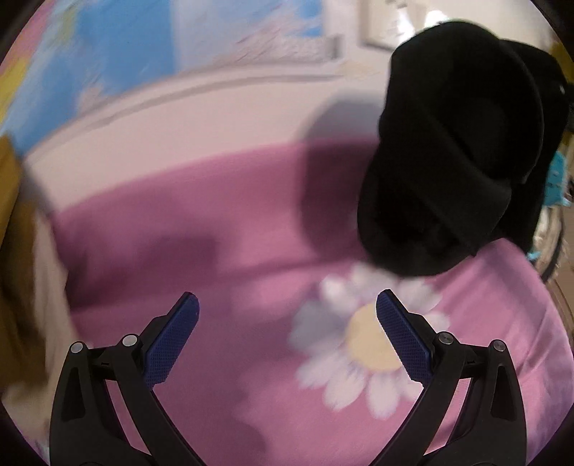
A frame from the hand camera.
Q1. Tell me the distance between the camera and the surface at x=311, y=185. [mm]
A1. 226

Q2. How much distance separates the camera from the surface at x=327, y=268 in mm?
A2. 190

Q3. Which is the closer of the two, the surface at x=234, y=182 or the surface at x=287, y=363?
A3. surface at x=287, y=363

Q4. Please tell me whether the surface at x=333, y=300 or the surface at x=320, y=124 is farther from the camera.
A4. surface at x=320, y=124

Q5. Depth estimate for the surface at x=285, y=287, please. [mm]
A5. 177

